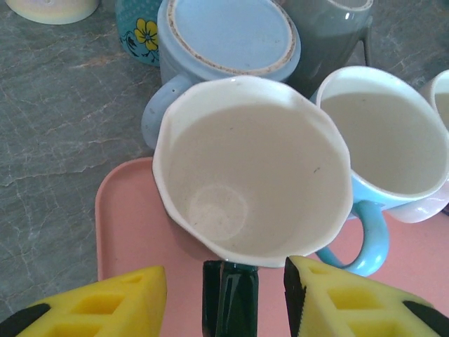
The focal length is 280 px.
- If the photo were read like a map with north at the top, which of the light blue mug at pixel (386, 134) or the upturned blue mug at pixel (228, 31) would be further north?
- The upturned blue mug
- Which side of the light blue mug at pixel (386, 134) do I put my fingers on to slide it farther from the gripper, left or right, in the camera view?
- Left
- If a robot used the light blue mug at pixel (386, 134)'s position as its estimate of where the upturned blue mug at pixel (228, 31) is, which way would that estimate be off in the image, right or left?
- Right
